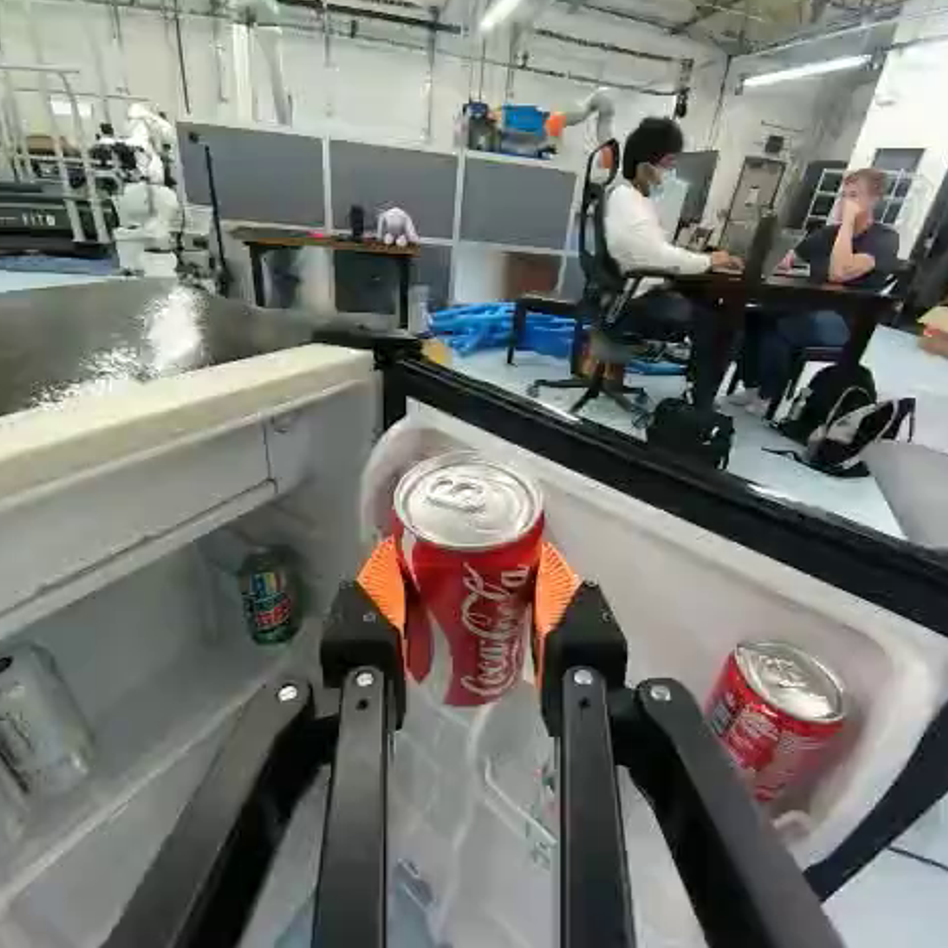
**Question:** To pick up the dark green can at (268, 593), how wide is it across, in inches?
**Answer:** 2.9in

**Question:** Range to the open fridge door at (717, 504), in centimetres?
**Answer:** 29.1cm

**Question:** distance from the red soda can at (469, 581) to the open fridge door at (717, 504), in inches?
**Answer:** 7.6in

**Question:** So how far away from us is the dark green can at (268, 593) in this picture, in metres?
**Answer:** 0.582m

